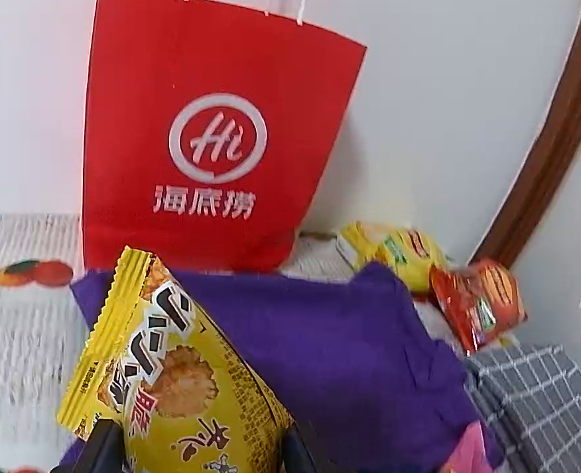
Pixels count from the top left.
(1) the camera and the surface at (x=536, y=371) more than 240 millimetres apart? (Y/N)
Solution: Y
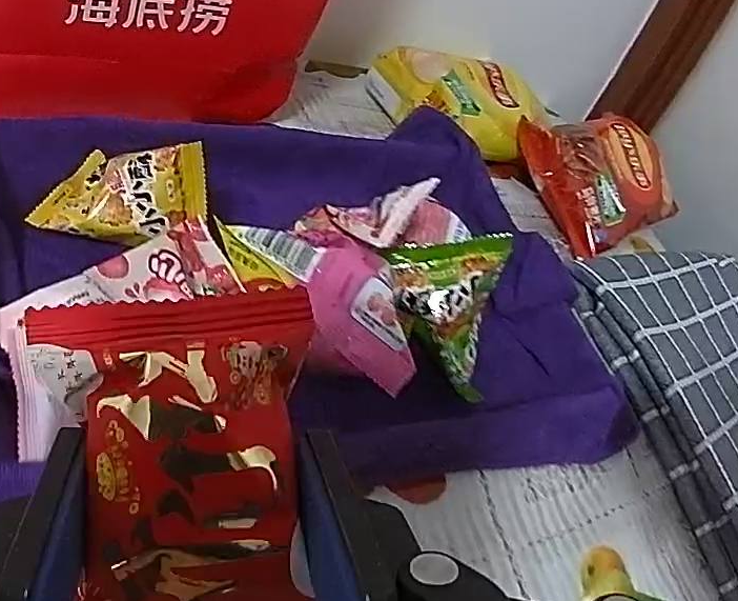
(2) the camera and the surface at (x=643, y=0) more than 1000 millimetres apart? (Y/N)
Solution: N
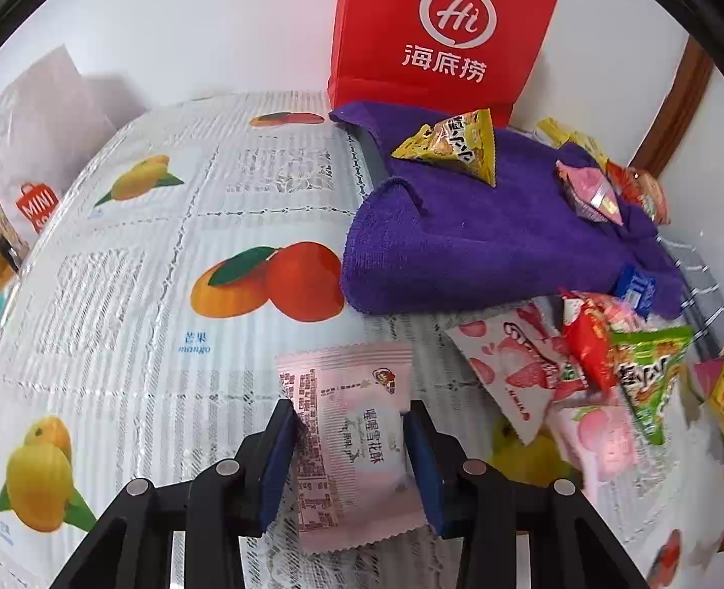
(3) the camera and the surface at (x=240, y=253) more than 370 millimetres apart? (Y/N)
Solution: N
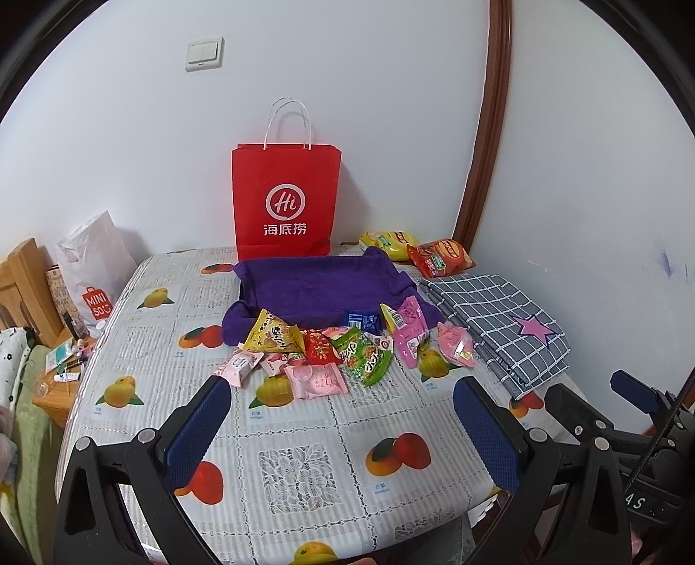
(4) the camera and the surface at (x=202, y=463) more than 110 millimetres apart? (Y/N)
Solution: Y
